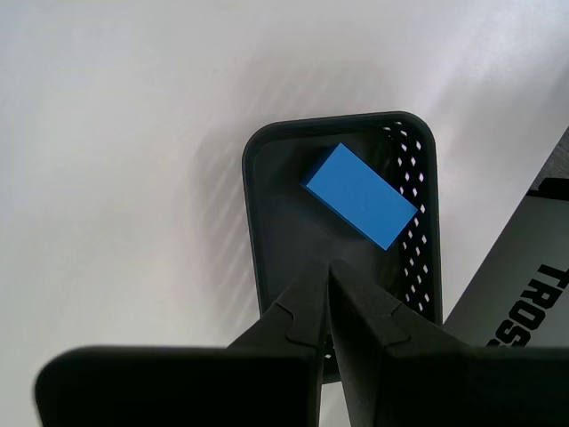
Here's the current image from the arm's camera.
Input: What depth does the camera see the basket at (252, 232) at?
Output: 24.4 centimetres.
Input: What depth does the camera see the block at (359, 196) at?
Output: 25.3 centimetres.
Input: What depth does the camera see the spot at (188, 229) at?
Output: 28.0 centimetres.
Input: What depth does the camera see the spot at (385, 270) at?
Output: 31.3 centimetres.
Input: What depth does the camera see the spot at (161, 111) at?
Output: 26.7 centimetres.
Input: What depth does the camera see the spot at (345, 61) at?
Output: 28.8 centimetres.
